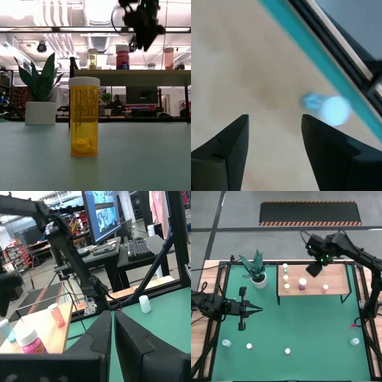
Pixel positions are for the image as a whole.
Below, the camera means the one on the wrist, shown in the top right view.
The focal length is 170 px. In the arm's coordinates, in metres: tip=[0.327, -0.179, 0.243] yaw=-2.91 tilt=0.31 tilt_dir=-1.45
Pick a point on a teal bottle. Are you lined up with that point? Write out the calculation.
Teal bottle: pixel (327, 108)
Going straight down, the gripper lands at: (268, 106)
Error right in the picture ≈ 0.048 m
Error up in the picture ≈ 0.004 m
Picture right, in the arm's axes = (cos(yaw), sin(yaw)) = (cos(-2.91), sin(-2.91)) = (-0.973, -0.230)
Picture up, in the arm's axes = (-sin(yaw), cos(yaw)) = (0.230, -0.973)
Move = error right × picture right + error up × picture up = 0.048 × (-0.973, -0.230) + 0.004 × (0.230, -0.973) = (-0.046, -0.015) m
Target = tip + move = (0.327, -0.179) + (-0.046, -0.015) = (0.281, -0.194) m
Distance to move = √((-0.046)² + (-0.015)²) = 0.048 m
Lined up (within 0.02 m)? 0.048 ≥ 0.02, so no
